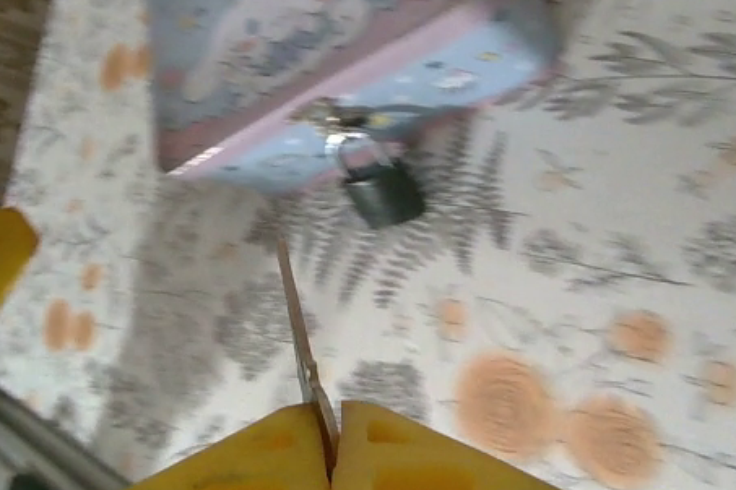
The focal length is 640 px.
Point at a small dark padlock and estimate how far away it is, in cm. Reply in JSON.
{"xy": [382, 187], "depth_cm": 27.2}
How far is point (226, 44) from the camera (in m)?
0.279
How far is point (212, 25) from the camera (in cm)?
28.9
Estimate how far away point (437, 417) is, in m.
0.262
